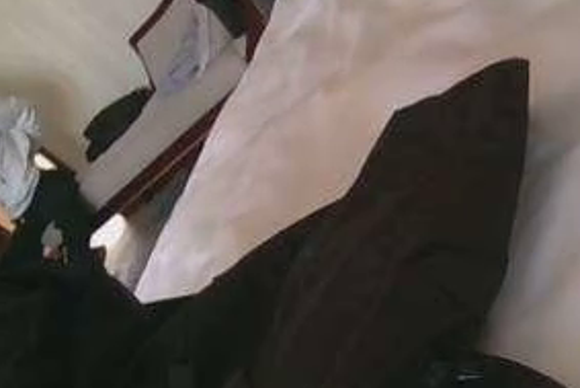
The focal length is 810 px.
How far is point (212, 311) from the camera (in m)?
0.456
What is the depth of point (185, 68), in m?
3.358
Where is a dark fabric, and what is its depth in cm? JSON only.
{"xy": [119, 113], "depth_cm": 397.4}
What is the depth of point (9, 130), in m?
3.539
